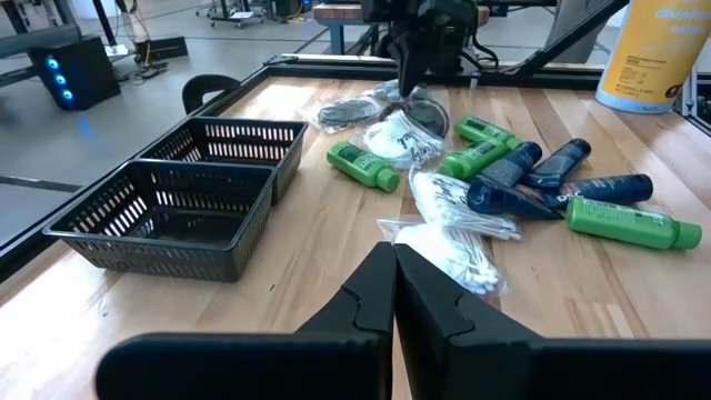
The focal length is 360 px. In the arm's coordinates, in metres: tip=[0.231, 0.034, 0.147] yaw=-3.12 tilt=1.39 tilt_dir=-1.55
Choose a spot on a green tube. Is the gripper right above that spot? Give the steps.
Green tube: at (646, 228)
Going straight down, the gripper lands: below the picture
Gap right in the picture ≈ 0.247 m
Gap up in the picture ≈ 0.180 m
Picture right, in the arm's axes = (cos(yaw), sin(yaw)) = (cos(-3.12), sin(-3.12)) = (-1.000, -0.022)
Picture up, in the arm's axes = (-sin(yaw), cos(yaw)) = (0.022, -1.000)
Move = gap right · picture right + gap up · picture up = 0.247 · (-1.000, -0.022) + 0.180 · (0.022, -1.000) = (-0.243, -0.185) m
Target = tip + move = (0.231, 0.034) + (-0.243, -0.185) = (-0.012, -0.151) m
Distance to move = √((-0.243)² + (-0.185)²) = 0.305 m
Lined up (within 0.02 m)? 0.305 ≥ 0.02, so no
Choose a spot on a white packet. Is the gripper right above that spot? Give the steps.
White packet: at (448, 245)
Going straight down, the gripper lands: below the picture
Gap right in the picture ≈ 0.064 m
Gap up in the picture ≈ 0.160 m
Picture right, in the arm's axes = (cos(yaw), sin(yaw)) = (cos(-3.12), sin(-3.12)) = (-1.000, -0.022)
Picture up, in the arm's axes = (-sin(yaw), cos(yaw)) = (0.022, -1.000)
Move = gap right · picture right + gap up · picture up = 0.064 · (-1.000, -0.022) + 0.160 · (0.022, -1.000) = (-0.060, -0.161) m
Target = tip + move = (0.231, 0.034) + (-0.060, -0.161) = (0.171, -0.127) m
Distance to move = √((-0.060)² + (-0.161)²) = 0.172 m
Lined up (within 0.02 m)? 0.172 ≥ 0.02, so no
